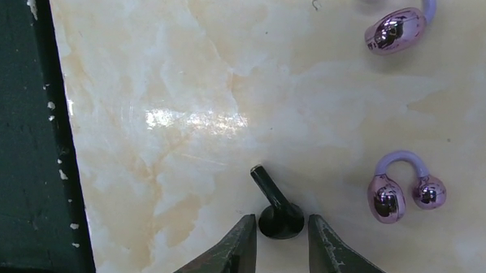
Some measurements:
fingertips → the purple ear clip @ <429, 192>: 6.0 centimetres
